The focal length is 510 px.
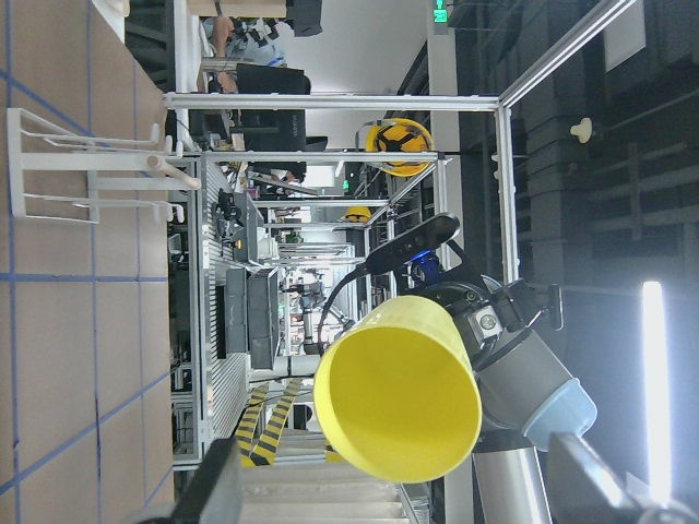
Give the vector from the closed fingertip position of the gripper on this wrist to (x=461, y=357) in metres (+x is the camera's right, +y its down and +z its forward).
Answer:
(0.050, -0.004, 0.130)

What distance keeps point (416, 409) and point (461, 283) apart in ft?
0.397

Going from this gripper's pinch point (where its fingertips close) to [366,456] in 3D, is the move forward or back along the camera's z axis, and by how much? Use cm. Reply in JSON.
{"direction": "forward", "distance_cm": 14.8}

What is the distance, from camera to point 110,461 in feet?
2.945

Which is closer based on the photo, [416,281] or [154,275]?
[416,281]

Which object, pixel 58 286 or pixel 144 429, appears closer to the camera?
pixel 58 286

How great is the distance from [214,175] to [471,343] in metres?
1.836

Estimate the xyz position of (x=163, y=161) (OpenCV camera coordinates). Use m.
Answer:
(-0.232, -0.126, 0.621)

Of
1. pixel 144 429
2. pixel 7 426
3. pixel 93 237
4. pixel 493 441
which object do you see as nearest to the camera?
pixel 493 441

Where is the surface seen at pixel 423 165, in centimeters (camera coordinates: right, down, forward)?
(28.5, -39.8, 204.4)

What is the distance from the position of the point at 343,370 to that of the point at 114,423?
0.757 metres

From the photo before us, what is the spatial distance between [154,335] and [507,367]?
972 millimetres

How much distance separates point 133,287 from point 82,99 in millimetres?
390

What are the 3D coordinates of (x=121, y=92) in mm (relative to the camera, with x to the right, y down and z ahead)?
(-451, -336, 988)

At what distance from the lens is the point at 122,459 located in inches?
37.81

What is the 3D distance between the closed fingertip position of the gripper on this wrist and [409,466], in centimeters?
15.2

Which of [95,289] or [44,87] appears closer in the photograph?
[44,87]

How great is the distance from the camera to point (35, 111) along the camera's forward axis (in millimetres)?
660

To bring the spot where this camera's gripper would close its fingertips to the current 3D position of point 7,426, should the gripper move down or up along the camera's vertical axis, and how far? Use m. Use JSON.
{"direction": "down", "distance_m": 0.130}

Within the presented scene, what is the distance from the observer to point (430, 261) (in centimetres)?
45.6

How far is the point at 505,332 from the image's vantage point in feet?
1.314

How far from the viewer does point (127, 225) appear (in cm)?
101.2

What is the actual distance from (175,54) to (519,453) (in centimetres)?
193.2

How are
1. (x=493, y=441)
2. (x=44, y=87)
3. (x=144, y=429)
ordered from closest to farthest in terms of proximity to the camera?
1. (x=493, y=441)
2. (x=44, y=87)
3. (x=144, y=429)

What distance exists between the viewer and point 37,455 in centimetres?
64.9

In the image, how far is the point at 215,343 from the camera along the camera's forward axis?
203.2 cm

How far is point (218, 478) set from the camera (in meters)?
0.124
